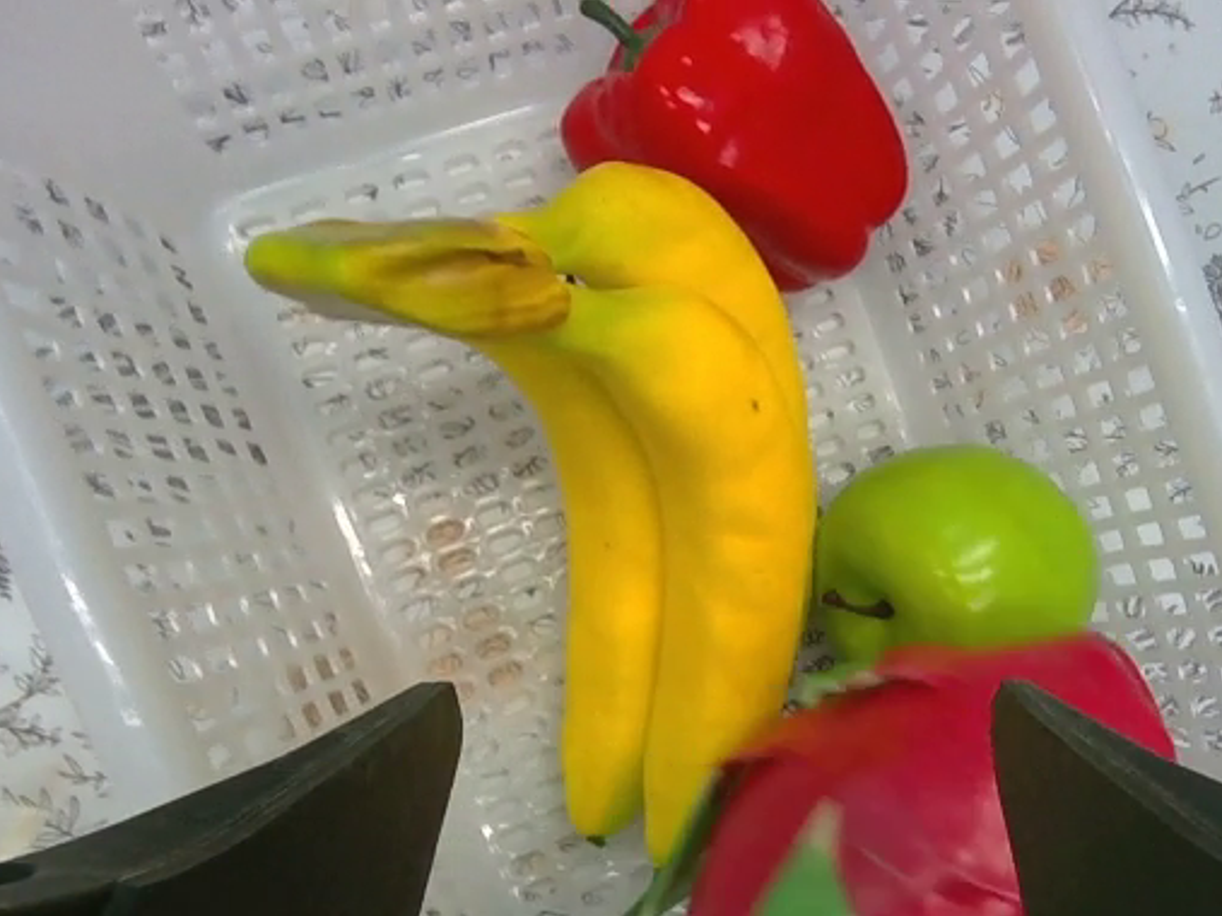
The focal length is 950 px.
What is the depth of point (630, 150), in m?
0.247
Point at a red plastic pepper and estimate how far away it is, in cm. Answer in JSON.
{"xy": [738, 92], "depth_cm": 23.9}
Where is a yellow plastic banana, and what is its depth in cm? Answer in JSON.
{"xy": [476, 283], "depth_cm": 18.8}
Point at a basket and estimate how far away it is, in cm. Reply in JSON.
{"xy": [278, 514], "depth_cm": 26.4}
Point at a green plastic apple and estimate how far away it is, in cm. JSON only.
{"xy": [953, 543], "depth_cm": 23.3}
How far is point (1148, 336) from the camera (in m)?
0.245
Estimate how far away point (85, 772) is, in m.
0.273
